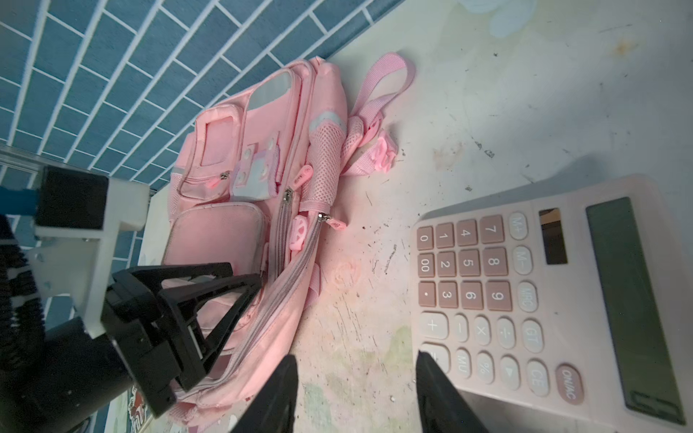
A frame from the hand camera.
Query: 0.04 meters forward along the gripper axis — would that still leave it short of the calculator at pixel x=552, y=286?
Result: Yes.
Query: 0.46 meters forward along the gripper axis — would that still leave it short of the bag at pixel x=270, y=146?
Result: No.
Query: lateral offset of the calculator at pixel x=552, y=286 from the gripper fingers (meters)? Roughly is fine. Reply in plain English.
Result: I need to move sideways to line up with the calculator at pixel x=552, y=286, and the move is 0.12 meters right.
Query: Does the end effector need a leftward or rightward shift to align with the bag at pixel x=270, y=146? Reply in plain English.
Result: Measured against the claw, the bag at pixel x=270, y=146 lies left.
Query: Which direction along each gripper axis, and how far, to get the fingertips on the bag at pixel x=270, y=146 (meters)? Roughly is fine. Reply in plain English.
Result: In the tool frame, the offset from the fingertips to the bag at pixel x=270, y=146 is 0.09 meters left, 0.04 meters up and 0.24 meters forward.
